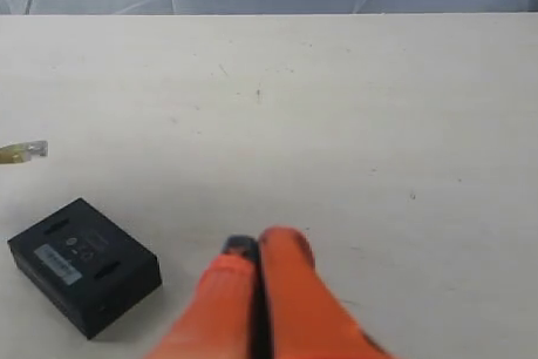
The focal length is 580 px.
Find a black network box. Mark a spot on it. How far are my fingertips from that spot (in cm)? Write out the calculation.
Where the fingertips would meet: pixel (262, 286), depth ≈ 12.0 cm
Black network box: pixel (87, 265), depth ≈ 34.1 cm
Forward = object depth - fingertip depth = 34.1 - 12.0 = 22.1 cm
Right of the fingertips ≈ -10.0 cm
Down from the fingertips ≈ 5.0 cm
Total distance = √(forward² + right² + down²) = √(22.1² + (-10.0)² + 5.0²) = 24.8 cm
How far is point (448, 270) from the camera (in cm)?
35.2
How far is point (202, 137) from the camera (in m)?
0.486
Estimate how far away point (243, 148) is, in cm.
46.9
